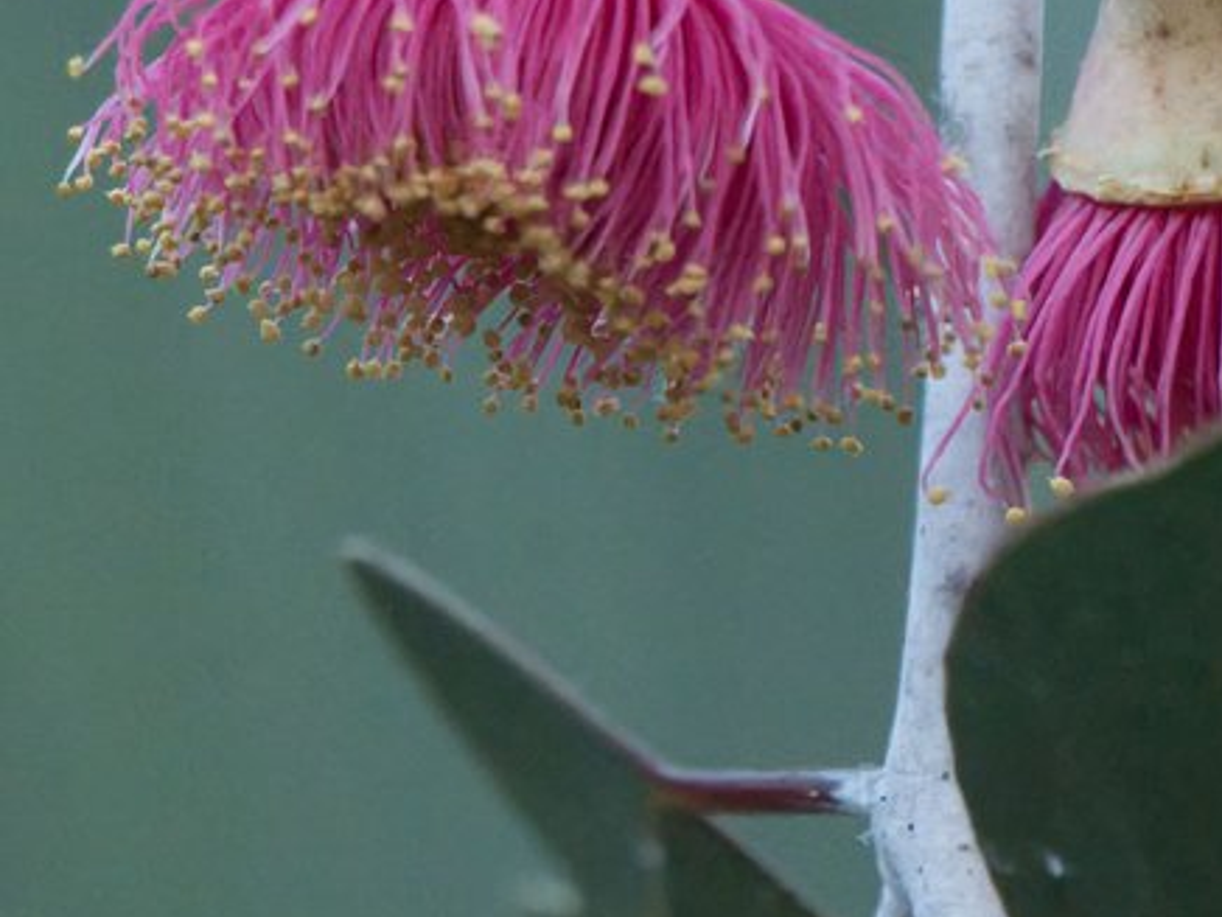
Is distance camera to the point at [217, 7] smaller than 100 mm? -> nope
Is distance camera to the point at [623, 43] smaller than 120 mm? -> nope
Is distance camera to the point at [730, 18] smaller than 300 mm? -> yep
